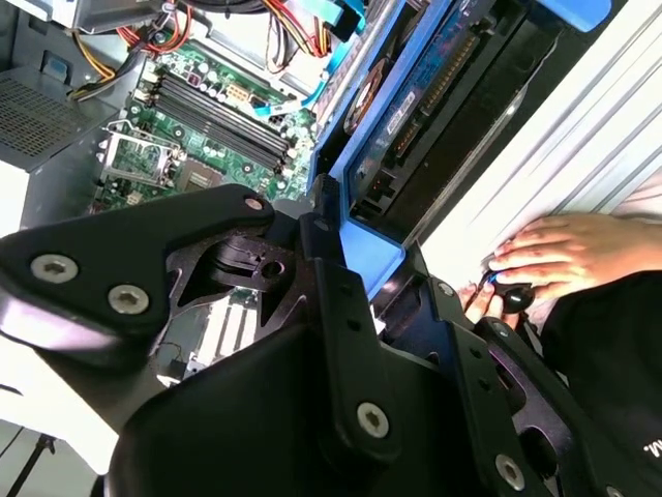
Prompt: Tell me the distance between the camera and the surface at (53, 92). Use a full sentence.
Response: By my estimate, the surface at (53, 92) is 364 millimetres from the camera.

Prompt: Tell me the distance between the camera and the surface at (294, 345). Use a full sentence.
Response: By my estimate, the surface at (294, 345) is 81 millimetres from the camera.

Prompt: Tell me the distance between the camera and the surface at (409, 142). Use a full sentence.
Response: By my estimate, the surface at (409, 142) is 134 millimetres from the camera.

